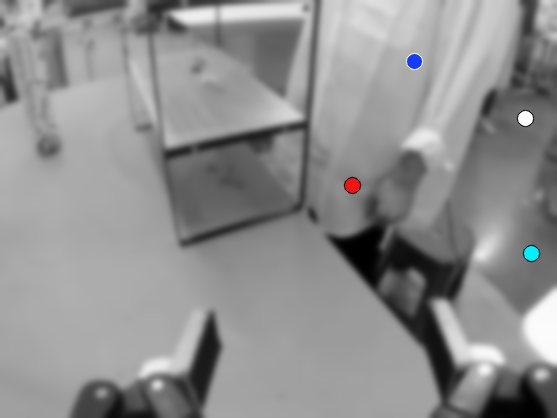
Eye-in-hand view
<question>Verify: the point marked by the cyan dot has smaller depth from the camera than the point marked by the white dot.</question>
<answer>yep</answer>
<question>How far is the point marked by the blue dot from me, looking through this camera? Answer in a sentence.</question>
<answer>From the lens, the point marked by the blue dot is about 0.62m away.</answer>
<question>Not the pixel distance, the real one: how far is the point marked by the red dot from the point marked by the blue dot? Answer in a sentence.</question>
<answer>A straight line from the point marked by the red dot to the point marked by the blue dot would be 0.29m long.</answer>
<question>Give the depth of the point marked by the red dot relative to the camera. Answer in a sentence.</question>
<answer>The distance from the camera to the point marked by the red dot is 0.81m.</answer>
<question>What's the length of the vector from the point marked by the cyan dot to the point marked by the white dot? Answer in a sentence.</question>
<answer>The vector from the point marked by the cyan dot to the point marked by the white dot has a length of 2.02m.</answer>
